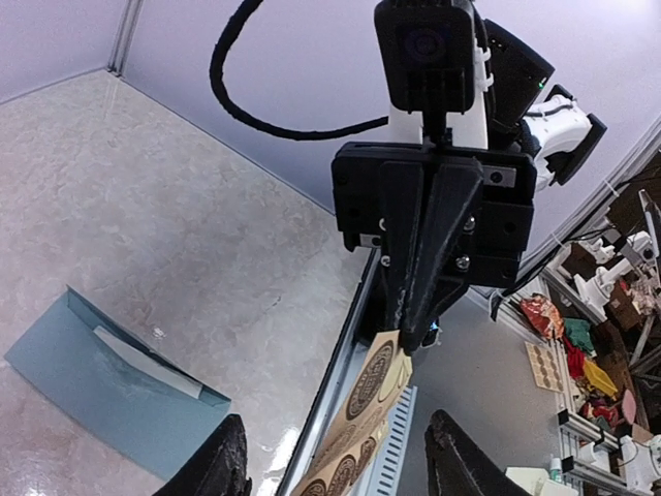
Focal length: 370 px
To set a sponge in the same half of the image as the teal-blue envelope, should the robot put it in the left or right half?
Left.
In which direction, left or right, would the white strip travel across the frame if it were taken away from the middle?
Left.
